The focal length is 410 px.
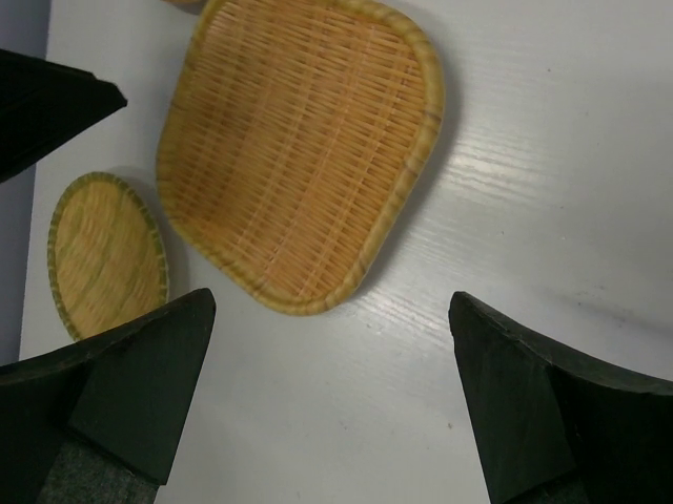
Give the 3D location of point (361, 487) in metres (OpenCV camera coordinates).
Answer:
(0.011, 0.163, 0.280)

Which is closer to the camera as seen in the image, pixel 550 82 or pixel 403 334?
pixel 550 82

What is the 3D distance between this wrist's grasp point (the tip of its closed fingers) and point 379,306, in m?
0.119

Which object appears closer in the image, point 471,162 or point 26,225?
point 471,162

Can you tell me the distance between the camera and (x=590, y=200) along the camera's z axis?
206 mm

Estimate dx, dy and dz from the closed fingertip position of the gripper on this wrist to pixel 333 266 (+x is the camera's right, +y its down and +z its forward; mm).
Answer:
(-2, -8, 116)

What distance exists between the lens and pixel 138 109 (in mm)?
361

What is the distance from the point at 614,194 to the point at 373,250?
127mm

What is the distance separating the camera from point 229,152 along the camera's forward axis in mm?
306

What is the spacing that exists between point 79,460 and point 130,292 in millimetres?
326

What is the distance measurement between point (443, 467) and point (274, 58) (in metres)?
0.288

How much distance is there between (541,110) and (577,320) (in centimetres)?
11.1

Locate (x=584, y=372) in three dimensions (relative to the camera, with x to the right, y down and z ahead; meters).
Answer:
(0.045, 0.023, 0.077)

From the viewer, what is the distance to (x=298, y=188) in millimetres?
283

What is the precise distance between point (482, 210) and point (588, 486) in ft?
0.583

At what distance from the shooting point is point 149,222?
334 millimetres

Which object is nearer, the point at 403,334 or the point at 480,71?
the point at 480,71

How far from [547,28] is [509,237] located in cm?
10.9

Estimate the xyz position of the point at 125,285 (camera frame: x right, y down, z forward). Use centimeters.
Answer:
(-19.9, 3.2, 37.4)

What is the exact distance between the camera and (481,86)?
22.6 cm

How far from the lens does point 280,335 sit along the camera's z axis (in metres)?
0.304

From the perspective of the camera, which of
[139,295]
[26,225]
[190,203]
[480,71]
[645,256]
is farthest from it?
[26,225]

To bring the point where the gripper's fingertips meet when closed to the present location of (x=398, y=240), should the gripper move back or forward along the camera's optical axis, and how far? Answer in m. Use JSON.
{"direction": "forward", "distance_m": 0.106}

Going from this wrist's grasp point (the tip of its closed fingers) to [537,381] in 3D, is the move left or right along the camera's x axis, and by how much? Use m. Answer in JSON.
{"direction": "right", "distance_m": 0.043}

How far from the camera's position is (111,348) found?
0.091 meters

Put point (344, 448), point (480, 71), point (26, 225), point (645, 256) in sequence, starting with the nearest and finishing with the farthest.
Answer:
1. point (645, 256)
2. point (480, 71)
3. point (344, 448)
4. point (26, 225)

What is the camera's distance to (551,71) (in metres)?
0.210
